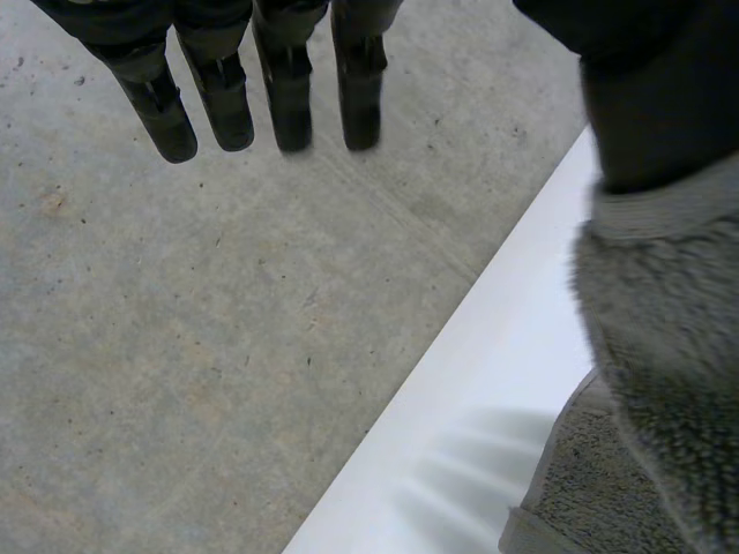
distance camera to pixel (181,316) = 474mm
farthest of pixel (520,42) and pixel (282,277) = Pixel (520,42)
pixel (118,532) depth estimate = 424mm
Euclidean pixel (181,316)–pixel (209,221) = 109mm
